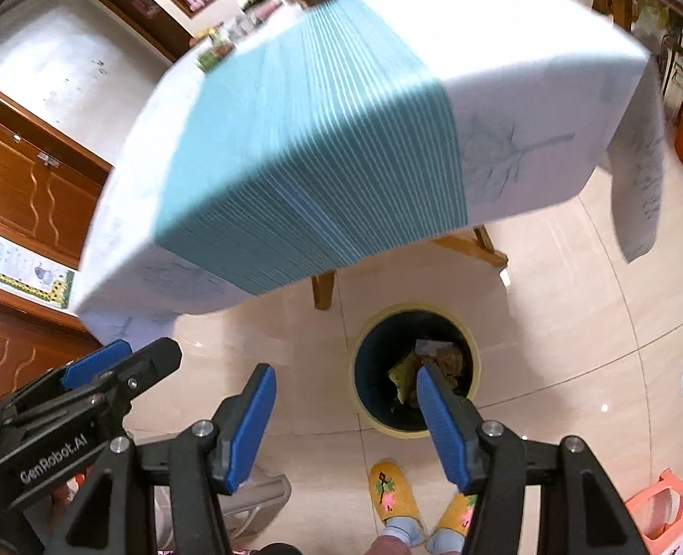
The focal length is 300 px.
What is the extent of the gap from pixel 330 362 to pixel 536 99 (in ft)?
2.585

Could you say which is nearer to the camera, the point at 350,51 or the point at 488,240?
the point at 350,51

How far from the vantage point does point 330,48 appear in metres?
0.193

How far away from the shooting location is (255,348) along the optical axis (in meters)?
0.947

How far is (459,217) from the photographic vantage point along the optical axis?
0.224 metres

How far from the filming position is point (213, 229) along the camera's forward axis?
7.87 inches

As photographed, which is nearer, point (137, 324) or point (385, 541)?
point (137, 324)

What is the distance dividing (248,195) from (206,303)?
169 millimetres

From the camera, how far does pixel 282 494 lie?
697mm

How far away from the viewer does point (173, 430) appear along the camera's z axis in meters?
1.012

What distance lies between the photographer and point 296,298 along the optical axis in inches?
37.01

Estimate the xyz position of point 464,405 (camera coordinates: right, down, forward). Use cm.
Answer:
(4.0, 4.1, 8.5)

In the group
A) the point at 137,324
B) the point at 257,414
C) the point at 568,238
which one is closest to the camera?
the point at 257,414

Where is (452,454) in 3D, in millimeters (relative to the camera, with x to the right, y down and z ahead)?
(32, 50, 70)

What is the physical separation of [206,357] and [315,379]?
0.493 m

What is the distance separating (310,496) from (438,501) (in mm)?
372

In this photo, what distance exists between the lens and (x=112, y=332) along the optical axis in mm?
319

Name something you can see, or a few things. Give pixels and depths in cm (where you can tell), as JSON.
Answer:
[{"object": "wooden table leg", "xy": [323, 290], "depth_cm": 70.4}, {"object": "bin", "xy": [416, 368]}]
